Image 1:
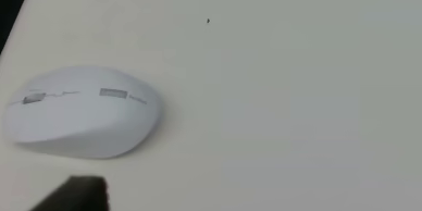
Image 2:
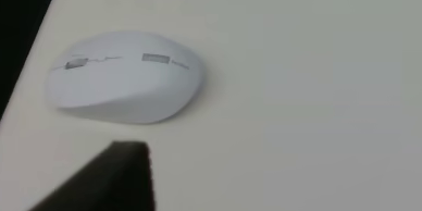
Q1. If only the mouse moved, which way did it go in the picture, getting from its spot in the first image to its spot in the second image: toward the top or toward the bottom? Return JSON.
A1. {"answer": "toward the top"}

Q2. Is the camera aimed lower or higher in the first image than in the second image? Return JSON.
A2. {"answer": "higher"}

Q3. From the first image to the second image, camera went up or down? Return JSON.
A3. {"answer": "down"}

